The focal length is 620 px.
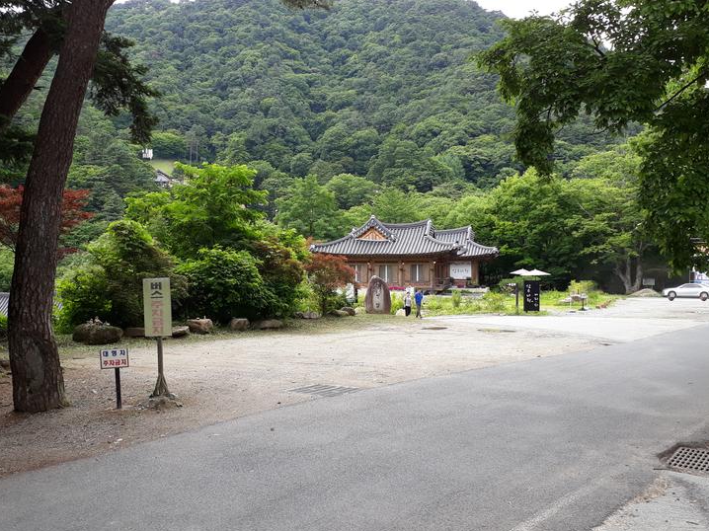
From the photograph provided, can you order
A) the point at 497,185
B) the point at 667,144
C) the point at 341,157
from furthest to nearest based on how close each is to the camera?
1. the point at 341,157
2. the point at 497,185
3. the point at 667,144

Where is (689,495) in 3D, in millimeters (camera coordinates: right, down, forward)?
(2354, 1621, 4622)

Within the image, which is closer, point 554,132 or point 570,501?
point 570,501

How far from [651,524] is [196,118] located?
7502cm

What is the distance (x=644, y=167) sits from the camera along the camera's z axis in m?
6.84

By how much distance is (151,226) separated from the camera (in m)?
18.9

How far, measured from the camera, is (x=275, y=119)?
71.7 meters

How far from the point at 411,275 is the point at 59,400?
35038 millimetres

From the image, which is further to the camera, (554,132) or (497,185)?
(497,185)

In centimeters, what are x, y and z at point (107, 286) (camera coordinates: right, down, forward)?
(-595, 51, 1455)

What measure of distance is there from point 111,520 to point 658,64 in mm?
6355

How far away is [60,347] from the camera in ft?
41.9

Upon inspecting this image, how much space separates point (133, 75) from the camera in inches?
356

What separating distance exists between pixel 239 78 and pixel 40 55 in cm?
6997

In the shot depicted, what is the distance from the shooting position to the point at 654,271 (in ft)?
150

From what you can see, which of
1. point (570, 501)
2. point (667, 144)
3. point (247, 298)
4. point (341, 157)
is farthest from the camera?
point (341, 157)

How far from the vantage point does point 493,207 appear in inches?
1899

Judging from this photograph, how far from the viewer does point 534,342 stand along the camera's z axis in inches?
582

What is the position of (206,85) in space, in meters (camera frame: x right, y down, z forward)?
(-18.33, -22.39, 75.19)

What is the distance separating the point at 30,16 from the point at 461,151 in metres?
59.7

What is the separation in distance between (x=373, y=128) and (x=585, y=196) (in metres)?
34.5

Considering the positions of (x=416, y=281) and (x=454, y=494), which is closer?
(x=454, y=494)

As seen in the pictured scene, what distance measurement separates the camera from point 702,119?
7086 millimetres
